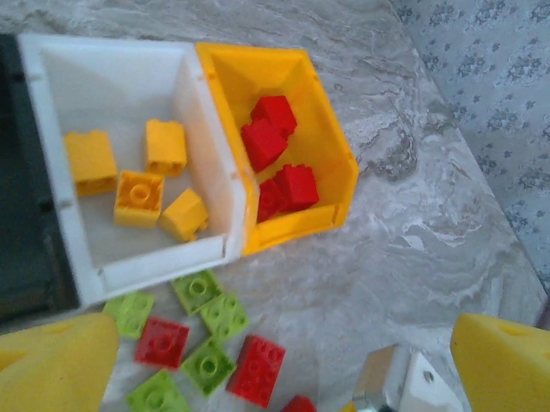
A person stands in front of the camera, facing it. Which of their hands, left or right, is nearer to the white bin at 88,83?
Right
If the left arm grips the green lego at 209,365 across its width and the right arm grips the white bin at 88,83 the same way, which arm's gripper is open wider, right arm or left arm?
Right arm
